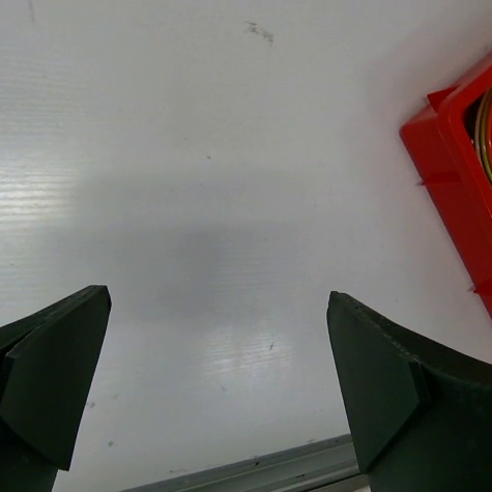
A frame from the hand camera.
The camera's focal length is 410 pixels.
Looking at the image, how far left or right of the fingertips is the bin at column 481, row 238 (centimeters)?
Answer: right by 24.3
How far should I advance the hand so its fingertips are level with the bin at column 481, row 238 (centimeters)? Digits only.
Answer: 17.6
